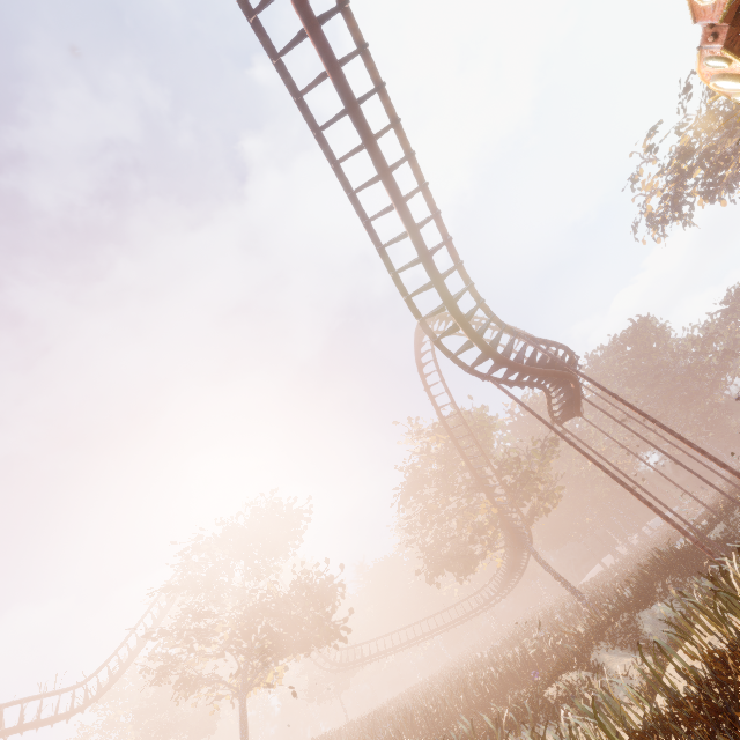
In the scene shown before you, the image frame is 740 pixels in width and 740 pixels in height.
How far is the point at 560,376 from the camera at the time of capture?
16.2 metres

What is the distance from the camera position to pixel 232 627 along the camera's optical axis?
19.5 m

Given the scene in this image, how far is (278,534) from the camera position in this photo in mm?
25219

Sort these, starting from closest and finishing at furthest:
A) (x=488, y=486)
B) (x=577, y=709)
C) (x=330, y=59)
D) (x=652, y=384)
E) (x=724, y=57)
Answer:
(x=724, y=57) < (x=330, y=59) < (x=577, y=709) < (x=488, y=486) < (x=652, y=384)

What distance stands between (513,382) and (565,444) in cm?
6636

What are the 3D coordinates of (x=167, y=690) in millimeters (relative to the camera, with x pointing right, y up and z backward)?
(-22760, -35988, -41500)

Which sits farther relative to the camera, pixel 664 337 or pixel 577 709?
pixel 664 337

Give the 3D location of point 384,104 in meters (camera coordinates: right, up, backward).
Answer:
(0.41, 7.46, -10.40)

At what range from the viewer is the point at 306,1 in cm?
838

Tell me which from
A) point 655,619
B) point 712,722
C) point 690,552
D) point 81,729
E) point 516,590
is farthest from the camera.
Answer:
point 516,590

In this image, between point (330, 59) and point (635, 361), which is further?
point (635, 361)

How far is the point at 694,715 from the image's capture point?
4.44m

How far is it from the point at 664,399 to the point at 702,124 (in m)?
44.6

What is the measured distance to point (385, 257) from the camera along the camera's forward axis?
40.4ft

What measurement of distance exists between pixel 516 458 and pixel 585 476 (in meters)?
45.2

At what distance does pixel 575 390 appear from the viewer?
18.5m

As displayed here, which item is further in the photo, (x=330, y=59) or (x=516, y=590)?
(x=516, y=590)

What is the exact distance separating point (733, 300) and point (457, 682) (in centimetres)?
7953

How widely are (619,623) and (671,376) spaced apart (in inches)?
2987

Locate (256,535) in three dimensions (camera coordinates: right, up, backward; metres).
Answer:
(-7.27, -10.59, -23.62)

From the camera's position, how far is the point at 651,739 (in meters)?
5.05

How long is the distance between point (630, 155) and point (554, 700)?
44.5 m

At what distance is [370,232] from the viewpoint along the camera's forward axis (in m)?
11.9
